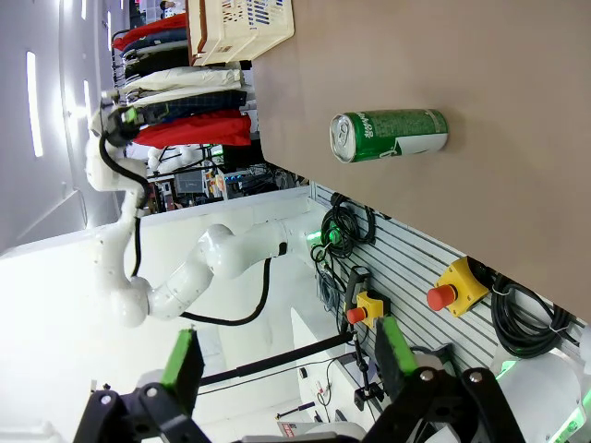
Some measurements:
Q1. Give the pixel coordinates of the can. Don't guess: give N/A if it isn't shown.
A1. (x=390, y=134)

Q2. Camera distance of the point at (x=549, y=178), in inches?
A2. about 9.3 in

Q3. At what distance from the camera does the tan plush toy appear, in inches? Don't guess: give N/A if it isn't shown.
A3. N/A

